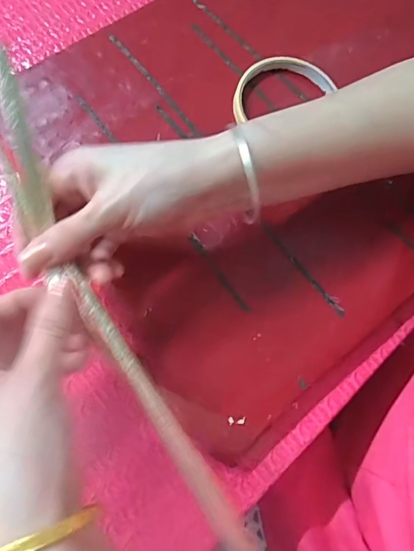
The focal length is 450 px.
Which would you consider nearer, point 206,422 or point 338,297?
point 206,422

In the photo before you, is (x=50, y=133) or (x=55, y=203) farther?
(x=50, y=133)

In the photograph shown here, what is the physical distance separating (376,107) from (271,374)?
177 millimetres

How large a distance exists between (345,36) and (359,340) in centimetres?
25.3

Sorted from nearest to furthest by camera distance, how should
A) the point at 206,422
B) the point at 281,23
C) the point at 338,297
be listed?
the point at 206,422
the point at 338,297
the point at 281,23

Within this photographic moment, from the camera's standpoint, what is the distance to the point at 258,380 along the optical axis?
0.304 m

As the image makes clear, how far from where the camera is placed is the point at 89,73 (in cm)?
32.4

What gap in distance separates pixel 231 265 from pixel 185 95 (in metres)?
0.140

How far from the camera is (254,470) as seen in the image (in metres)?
0.313

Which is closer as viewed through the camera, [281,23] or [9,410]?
[9,410]

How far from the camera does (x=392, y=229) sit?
342mm

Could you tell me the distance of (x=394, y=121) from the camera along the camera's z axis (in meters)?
0.256

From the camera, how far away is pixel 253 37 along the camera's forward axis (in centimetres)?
35.2

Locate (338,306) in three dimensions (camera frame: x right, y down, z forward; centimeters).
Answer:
(8.9, 1.9, 32.2)

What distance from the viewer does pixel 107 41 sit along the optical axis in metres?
0.331

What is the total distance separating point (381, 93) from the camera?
0.257m

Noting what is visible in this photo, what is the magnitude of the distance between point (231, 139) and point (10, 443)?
16.9 centimetres

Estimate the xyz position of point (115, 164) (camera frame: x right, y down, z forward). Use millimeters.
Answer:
(-47, -57, 219)

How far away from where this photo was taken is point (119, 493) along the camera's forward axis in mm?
295

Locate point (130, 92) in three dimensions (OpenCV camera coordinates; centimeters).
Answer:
(-5.9, -14.2, 32.6)

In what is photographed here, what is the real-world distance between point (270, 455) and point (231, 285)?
0.113 metres

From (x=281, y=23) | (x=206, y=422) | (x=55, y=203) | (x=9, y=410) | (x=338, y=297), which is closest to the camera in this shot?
(x=9, y=410)

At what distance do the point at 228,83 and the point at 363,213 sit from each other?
0.471ft
